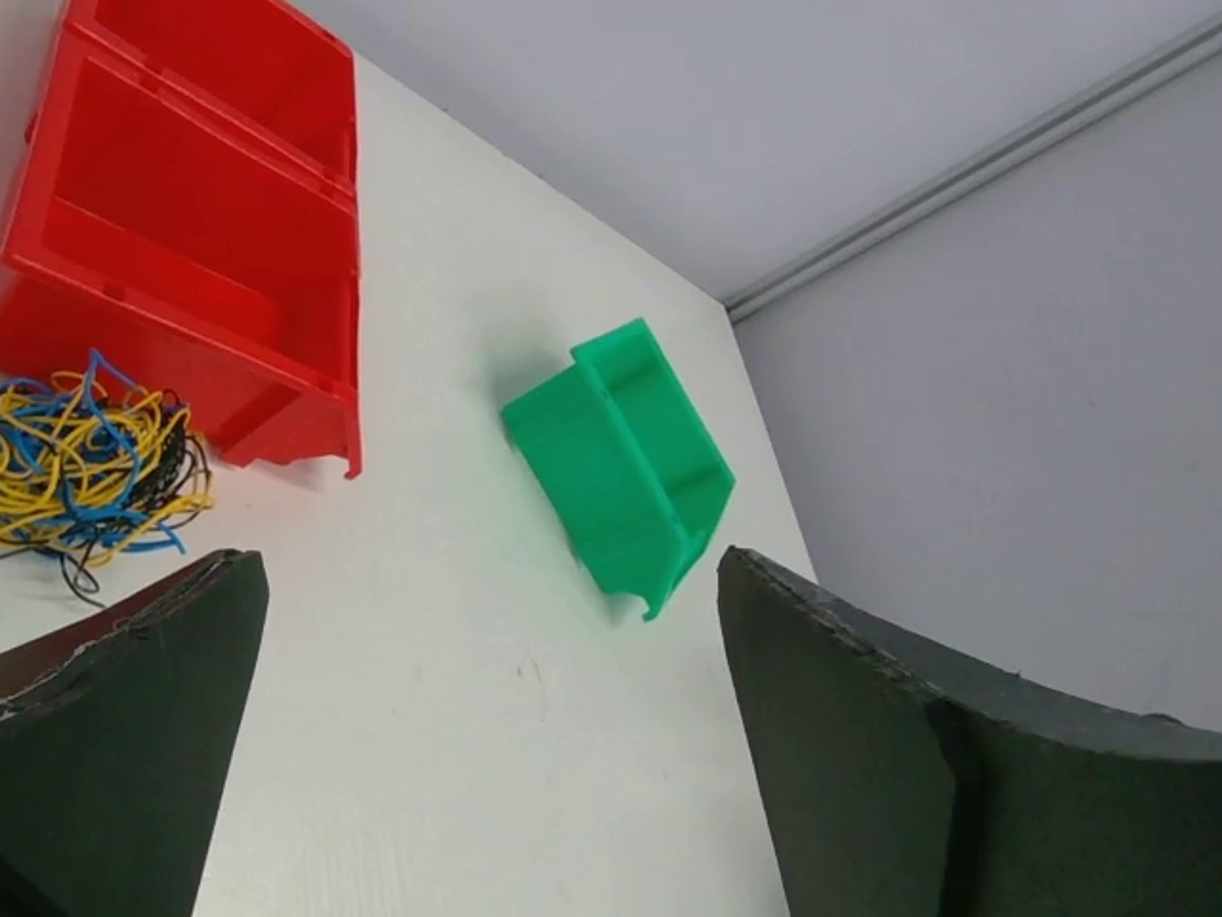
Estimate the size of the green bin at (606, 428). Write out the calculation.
Real size ≈ 14.8 cm
Edge pixels: (570, 367), (686, 570)
Size in pixels = √((686 - 570)² + (570 - 367)²) = 234 px
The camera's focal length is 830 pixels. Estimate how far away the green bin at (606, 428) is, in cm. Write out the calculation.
Distance from the camera = focal length × real size / size in pixels = 830 × 14.8 / 234 = 52.5 cm
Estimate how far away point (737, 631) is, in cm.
13.7
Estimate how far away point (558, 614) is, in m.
0.52
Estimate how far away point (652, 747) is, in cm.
53.7
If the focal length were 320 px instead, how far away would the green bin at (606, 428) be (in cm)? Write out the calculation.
Distance from the camera = focal length × real size / size in pixels = 320 × 14.8 / 234 = 20.2 cm
